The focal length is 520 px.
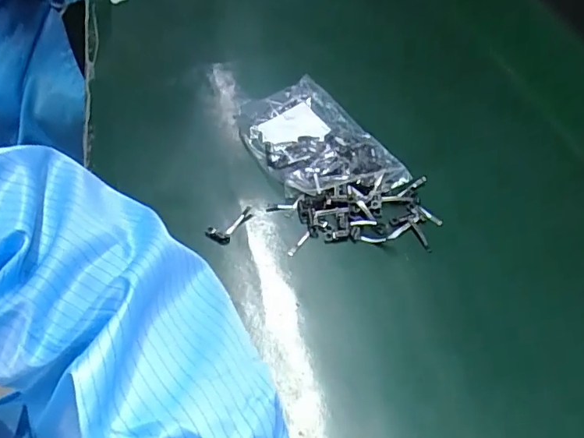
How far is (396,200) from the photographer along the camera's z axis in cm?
38.3

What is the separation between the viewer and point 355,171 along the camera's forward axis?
0.39 m

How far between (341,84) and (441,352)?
52.9 cm

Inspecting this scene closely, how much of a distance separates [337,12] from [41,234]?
19.30 inches

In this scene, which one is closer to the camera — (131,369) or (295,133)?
(131,369)

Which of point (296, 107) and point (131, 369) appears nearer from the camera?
point (131, 369)

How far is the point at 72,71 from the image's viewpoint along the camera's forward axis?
78.7 cm

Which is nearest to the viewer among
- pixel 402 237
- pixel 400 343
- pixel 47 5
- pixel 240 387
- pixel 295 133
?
pixel 240 387

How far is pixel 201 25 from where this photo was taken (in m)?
0.57

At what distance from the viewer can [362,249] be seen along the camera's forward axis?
36.2 centimetres

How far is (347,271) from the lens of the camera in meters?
0.35

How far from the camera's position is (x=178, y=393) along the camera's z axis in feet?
0.77

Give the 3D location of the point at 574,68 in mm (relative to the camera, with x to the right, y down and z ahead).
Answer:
(354, -188, 640)

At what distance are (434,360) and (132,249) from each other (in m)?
0.18

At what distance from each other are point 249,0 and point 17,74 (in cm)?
42.4

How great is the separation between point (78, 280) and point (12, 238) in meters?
0.04

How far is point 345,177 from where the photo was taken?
1.238 ft

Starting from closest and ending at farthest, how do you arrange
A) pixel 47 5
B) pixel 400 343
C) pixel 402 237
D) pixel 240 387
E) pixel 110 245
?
pixel 240 387
pixel 110 245
pixel 400 343
pixel 402 237
pixel 47 5

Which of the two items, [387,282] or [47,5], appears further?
[47,5]

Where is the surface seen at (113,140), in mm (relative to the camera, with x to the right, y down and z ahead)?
(-196, -86, 578)

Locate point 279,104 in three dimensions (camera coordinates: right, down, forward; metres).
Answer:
(-0.010, -0.096, 0.436)

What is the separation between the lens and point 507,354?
309 mm
